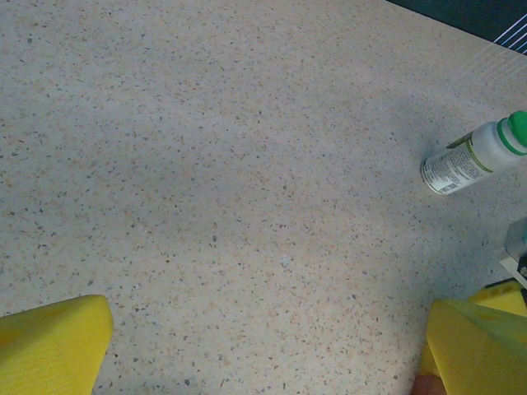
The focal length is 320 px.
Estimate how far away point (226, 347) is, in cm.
23.8
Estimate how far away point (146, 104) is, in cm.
29.0
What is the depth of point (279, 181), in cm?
30.8
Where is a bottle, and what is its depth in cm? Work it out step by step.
Position in the image: (495, 147)
Edge pixels: (469, 133), (488, 176)
Apparent size = sqrt((488 - 469)**2 + (176 - 133)**2) = 47 px
Real size ~ 4.8 cm
Depth = focal length * real size / apparent size = 320 * 4.8 / 47 = 32.7 cm
